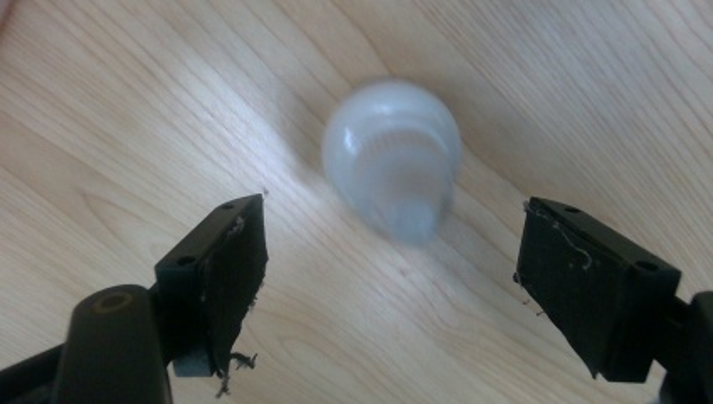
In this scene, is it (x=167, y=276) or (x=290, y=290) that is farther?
(x=290, y=290)

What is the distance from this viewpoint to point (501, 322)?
0.492ft

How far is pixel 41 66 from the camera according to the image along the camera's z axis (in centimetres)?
11.8

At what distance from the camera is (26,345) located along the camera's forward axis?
0.533 ft

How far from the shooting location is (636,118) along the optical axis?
11.8 cm

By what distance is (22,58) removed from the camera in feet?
0.386

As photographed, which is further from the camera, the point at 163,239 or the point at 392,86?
the point at 163,239

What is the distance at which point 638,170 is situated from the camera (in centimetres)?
12.5

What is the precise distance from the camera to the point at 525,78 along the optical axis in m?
0.115

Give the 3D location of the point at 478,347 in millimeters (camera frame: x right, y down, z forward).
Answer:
(53, 62, 155)

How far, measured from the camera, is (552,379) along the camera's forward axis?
0.526ft

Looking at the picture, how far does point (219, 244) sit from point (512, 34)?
0.338 ft

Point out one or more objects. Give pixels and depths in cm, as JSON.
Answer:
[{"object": "white light bulb", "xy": [390, 169], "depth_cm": 12.7}]

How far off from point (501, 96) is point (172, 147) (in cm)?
11.3

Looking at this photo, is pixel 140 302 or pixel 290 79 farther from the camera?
pixel 290 79

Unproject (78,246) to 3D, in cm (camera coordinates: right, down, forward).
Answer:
(-10.9, 1.7, 14.3)

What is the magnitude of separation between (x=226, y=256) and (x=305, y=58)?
70mm

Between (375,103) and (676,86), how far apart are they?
0.095 meters
